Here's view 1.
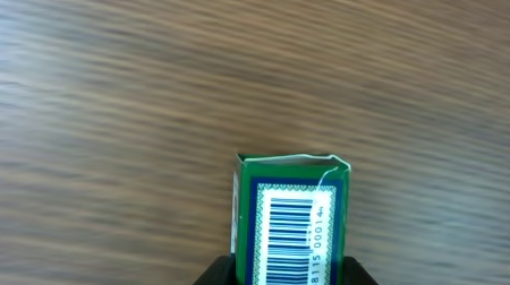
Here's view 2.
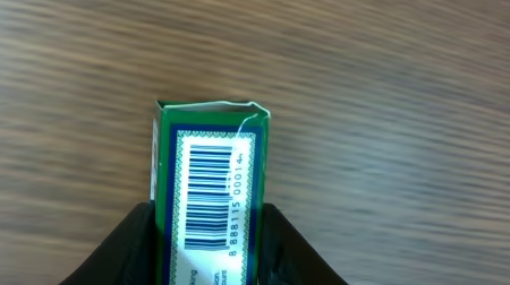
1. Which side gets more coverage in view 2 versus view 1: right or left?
right
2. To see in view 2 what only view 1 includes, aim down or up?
up
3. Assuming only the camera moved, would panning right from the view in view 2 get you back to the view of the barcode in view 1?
no
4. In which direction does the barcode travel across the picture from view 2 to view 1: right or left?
right
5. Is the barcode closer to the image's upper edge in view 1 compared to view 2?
no
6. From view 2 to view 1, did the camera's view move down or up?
up
